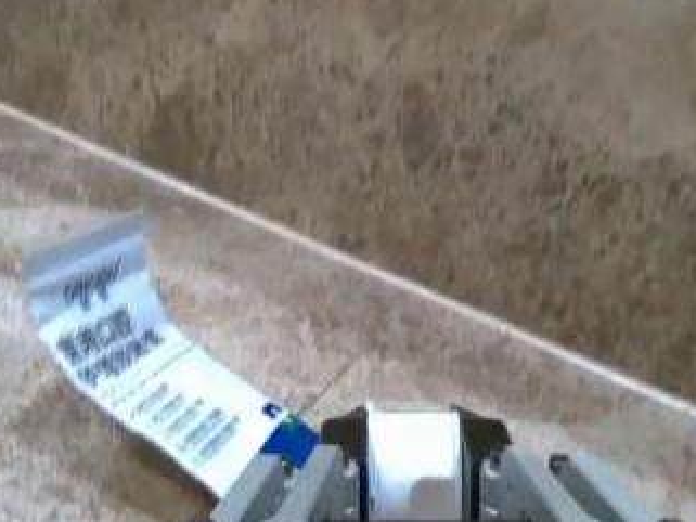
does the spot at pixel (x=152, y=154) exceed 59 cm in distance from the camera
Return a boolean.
False
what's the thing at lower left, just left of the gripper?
A curled white printed label or slip
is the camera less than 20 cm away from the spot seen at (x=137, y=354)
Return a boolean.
False
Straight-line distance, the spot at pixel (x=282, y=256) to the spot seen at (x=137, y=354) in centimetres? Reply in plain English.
Around 10.2 cm, point to point.
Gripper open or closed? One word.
Closed
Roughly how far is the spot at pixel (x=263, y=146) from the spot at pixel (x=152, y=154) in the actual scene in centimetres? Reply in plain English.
6.6 cm
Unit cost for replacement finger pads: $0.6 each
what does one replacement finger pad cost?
$0.6
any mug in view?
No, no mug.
